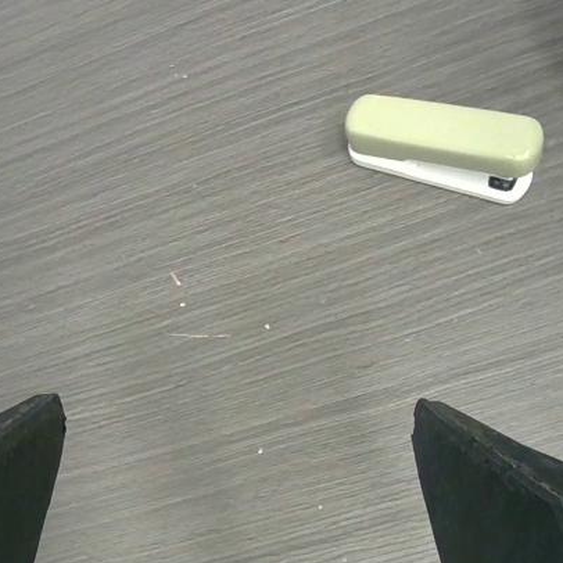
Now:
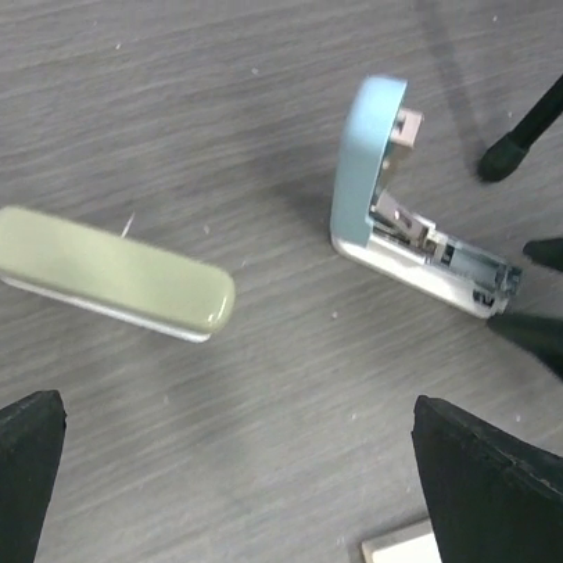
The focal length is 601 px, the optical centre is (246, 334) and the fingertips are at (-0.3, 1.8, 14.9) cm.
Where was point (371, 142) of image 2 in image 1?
out of view
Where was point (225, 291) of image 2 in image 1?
[534, 135]
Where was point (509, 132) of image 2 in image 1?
out of view
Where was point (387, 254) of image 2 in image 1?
out of view
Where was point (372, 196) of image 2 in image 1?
out of view
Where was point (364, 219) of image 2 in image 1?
out of view
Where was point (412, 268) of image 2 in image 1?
out of view
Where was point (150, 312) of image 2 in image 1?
[469, 154]
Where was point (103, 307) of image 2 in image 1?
[428, 169]
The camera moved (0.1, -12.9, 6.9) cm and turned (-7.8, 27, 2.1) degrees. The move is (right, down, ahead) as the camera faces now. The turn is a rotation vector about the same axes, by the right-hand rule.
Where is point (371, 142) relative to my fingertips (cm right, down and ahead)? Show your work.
Match in image 1: out of view, so can't triangulate
Estimated depth ~ 20.1 cm
Right of the camera = (x - centre x) * depth / focal length = (371 - 246) * 20.1 / 601 = 4.2 cm
Down from the camera = (y - centre y) * depth / focal length = (142 - 334) * 20.1 / 601 = -6.4 cm
From the fingertips = (right, down, depth) - fingertips = (4.2, -6.4, 20.1) - (-0.3, 1.8, 14.9) = (4.5, -8.2, 5.2) cm
Between the fingers? no
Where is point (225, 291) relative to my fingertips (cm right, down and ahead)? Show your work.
Match in image 1: (534, 135)
Lens distortion: small
With the camera's turn undone = (534, 135) rotated by (7.8, -27, -2.1) degrees = (229, 59)
Parallax in y = 59 - 291 = -232 px
Pixels from centre = 59 - 334 = -275 px
Depth = (focal length * move down - pixels from centre * move ahead) / parallax = (601 * (-12.9) - (-275) * 6.9) / (-232) = (-7752.9 - (-1897.5)) / (-232) = -5855.4 / (-232) = 25.2 cm
Right of the camera = (x - centre x) * depth / focal length = (225 - 246) * 25.2 / 601 = -0.9 cm
Down from the camera = (y - centre y) * depth / focal length = (291 - 334) * 25.2 / 601 = -1.8 cm
From the fingertips = (right, down, depth) - fingertips = (-0.9, -1.8, 25.2) - (-0.3, 1.8, 14.9) = (-0.6, -3.6, 10.3) cm
Between the fingers? no
